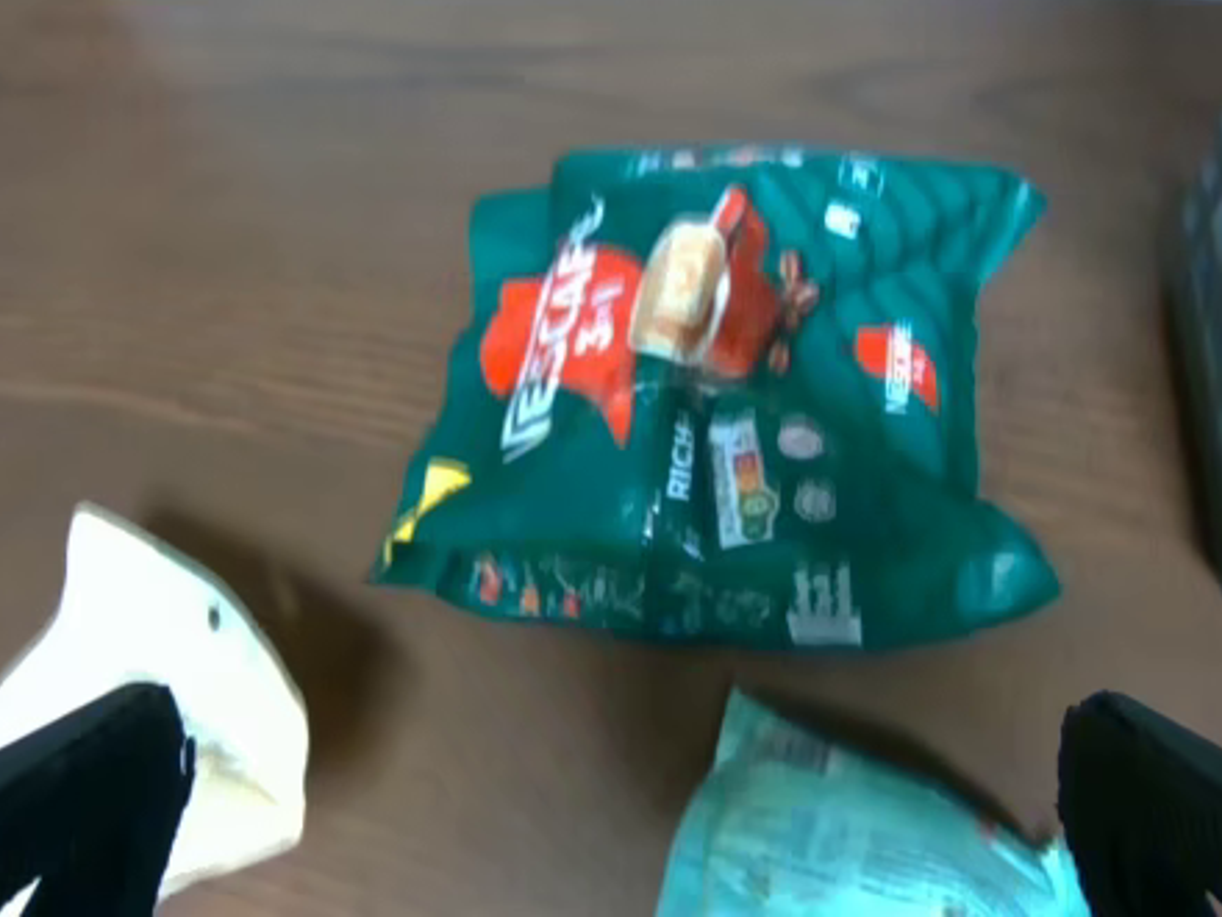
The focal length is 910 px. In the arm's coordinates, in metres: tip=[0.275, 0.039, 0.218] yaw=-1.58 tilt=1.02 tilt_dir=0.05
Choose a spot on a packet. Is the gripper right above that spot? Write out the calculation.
Packet: at (690, 482)
Going straight down, the gripper lands at: (674, 906)
Gap right in the picture ~ 0.010 m
Gap up in the picture ~ 0.111 m
Picture right, in the arm's axes = (cos(yaw), sin(yaw)) = (cos(-1.58), sin(-1.58)) = (-0.009, -1.000)
Picture up, in the arm's axes = (-sin(yaw), cos(yaw)) = (1.000, -0.009)
Move = gap right * picture right + gap up * picture up = 0.010 * (-0.009, -1.000) + 0.111 * (1.000, -0.009) = (0.111, -0.011) m
Target = tip + move = (0.275, 0.039) + (0.111, -0.011) = (0.386, 0.028) m
Length of the move = sqrt(0.111**2 + (-0.011)**2) = 0.112 m
Lined up (within 0.02 m)? 0.112 >= 0.02, so no
